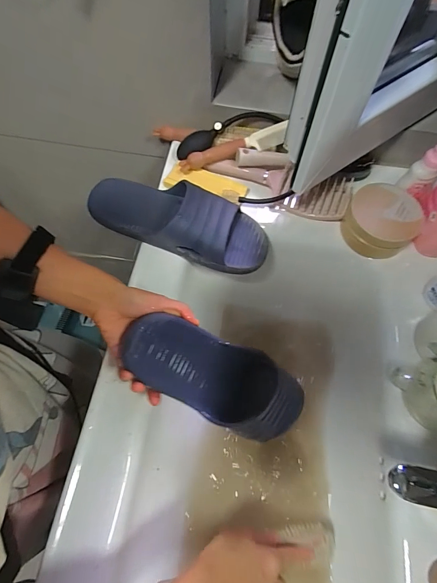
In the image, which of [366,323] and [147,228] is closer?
[147,228]

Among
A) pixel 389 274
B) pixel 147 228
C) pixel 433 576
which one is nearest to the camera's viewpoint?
pixel 433 576

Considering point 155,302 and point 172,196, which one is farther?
point 172,196

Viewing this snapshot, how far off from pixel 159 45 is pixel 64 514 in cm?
68.0

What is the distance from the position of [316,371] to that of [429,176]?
34.1 centimetres

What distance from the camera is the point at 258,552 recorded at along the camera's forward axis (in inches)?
13.72

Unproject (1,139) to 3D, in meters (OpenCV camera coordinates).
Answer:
(-0.454, -0.318, 0.679)

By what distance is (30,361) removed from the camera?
0.440 metres

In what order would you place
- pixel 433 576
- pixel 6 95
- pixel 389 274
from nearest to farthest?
pixel 433 576 → pixel 389 274 → pixel 6 95

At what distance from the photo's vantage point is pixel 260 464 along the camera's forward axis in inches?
18.91

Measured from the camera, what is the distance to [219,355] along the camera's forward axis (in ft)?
1.305

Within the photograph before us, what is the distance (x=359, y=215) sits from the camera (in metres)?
0.477

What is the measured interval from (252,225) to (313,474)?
15.14 inches

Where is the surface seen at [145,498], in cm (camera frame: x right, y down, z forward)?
(-9.6, 27.0, 41.4)

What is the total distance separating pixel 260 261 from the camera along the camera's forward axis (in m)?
0.477

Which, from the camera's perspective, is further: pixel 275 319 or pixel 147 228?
pixel 275 319

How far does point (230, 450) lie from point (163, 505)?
119 millimetres

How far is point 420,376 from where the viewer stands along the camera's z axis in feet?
1.182

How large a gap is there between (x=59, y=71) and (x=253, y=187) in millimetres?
392

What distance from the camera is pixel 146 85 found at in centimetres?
57.4

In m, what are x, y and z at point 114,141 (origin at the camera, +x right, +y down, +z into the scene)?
(-0.212, -0.304, 0.659)

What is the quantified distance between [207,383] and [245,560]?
0.189m

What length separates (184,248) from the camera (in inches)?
18.50
